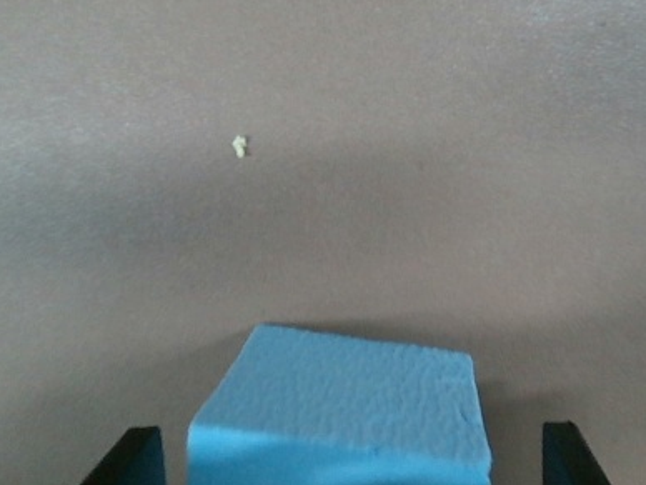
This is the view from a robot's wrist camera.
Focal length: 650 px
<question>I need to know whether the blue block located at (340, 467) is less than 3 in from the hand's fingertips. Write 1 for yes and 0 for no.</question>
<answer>1</answer>
